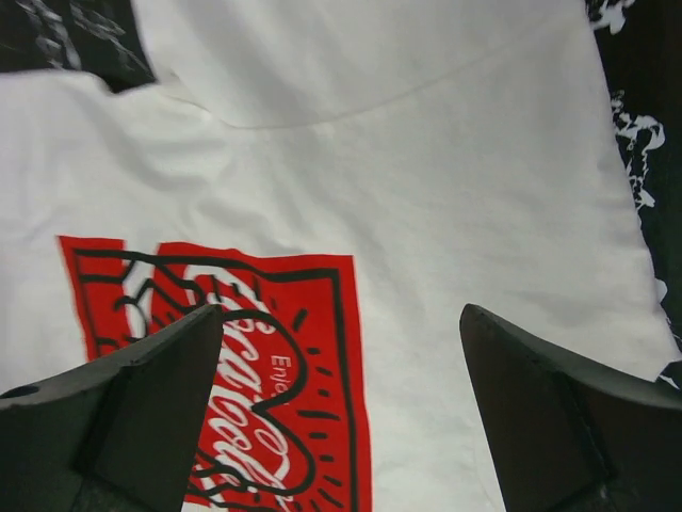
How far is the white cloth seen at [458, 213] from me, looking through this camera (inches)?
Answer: 9.6 in
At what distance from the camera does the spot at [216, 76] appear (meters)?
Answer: 0.263 m
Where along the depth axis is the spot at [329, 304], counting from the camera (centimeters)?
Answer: 28.6 cm
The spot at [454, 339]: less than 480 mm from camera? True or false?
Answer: true
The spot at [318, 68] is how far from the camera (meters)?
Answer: 0.243 m
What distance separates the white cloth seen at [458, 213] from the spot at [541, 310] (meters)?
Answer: 0.075 m
